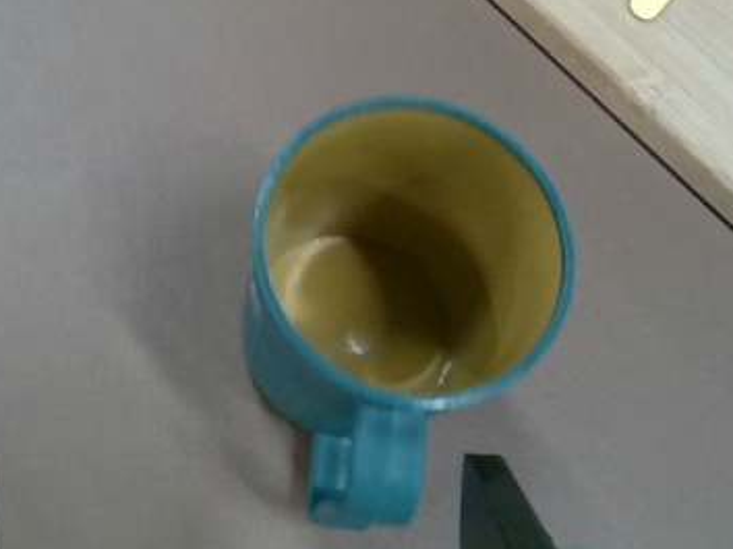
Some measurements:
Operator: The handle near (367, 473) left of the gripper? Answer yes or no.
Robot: no
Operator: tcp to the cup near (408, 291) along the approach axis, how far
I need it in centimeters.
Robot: about 13.5 cm
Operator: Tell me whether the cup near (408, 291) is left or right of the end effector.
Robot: right
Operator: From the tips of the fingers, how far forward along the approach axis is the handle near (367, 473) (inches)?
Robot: about 1.0 in
